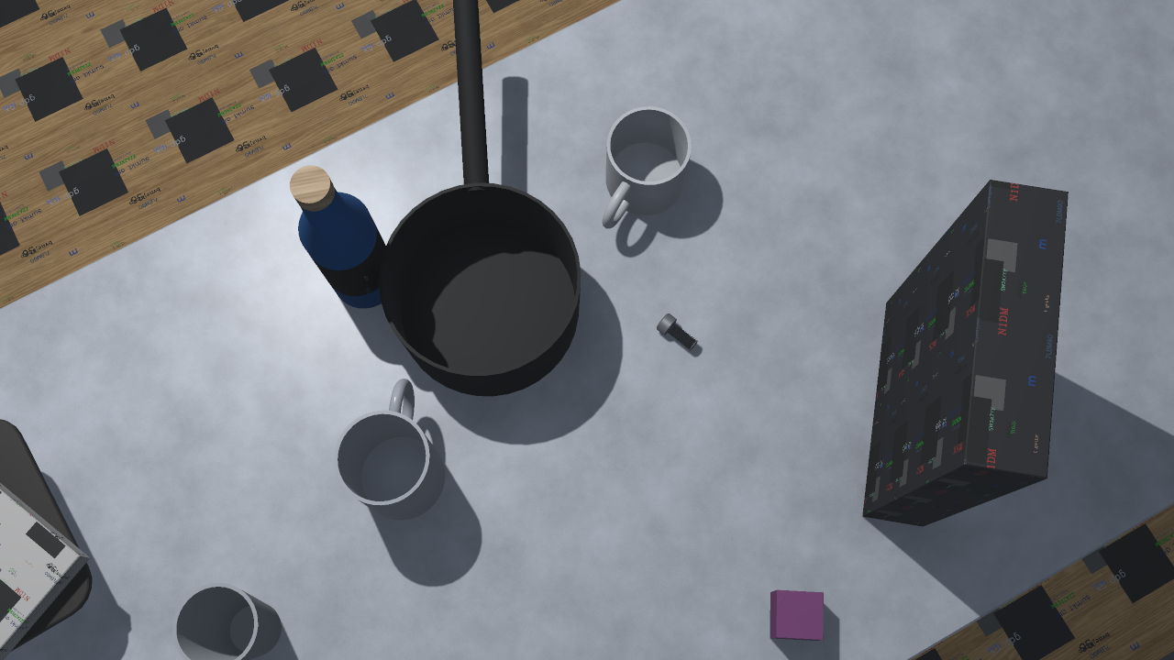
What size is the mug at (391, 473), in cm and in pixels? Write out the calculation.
Actual size ≈ 9.8 cm
Edges: (367, 413), (409, 518)
Size in pixels = sqrt((409 - 367)^2 + (518 - 413)^2) = 113 px
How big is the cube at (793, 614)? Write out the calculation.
Actual size ≈ 4.3 cm
Edges: (771, 614), (823, 616)
Size in pixels = sqrt((823 - 771)^2 + (616 - 614)^2) = 52 px
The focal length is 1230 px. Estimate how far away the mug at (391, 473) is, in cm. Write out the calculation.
Depth = focal length * actual size / size in pixels = 1230 * 9.8 / 113 = 106.7 cm
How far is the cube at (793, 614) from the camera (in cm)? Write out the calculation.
Depth = focal length * actual size / size in pixels = 1230 * 4.3 / 52 = 101.7 cm
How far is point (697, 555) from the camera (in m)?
1.07
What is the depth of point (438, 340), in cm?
111.1
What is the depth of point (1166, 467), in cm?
108.5
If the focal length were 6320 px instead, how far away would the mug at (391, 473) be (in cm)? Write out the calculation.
Depth = focal length * actual size / size in pixels = 6320 * 9.8 / 113 = 548.1 cm
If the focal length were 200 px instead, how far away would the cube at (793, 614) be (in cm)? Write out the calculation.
Depth = focal length * actual size / size in pixels = 200 * 4.3 / 52 = 16.5 cm
